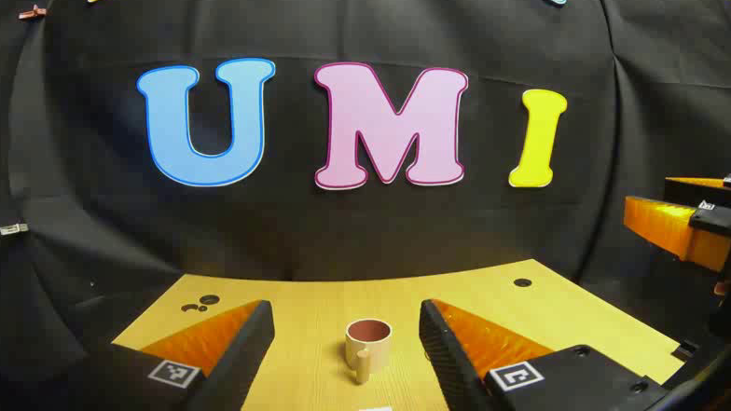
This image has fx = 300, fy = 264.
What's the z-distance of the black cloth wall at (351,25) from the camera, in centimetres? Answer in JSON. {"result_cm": 52.3}
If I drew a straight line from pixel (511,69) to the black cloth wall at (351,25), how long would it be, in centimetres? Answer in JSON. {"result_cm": 40.4}
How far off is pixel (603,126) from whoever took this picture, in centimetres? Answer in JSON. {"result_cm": 69.6}
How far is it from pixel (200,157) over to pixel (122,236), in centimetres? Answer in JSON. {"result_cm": 36.0}
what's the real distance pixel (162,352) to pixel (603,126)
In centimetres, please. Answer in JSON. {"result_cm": 109.5}
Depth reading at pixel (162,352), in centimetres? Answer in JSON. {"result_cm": 9.1}
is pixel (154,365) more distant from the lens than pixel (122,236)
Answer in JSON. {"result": false}
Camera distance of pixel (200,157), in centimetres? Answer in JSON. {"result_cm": 58.0}
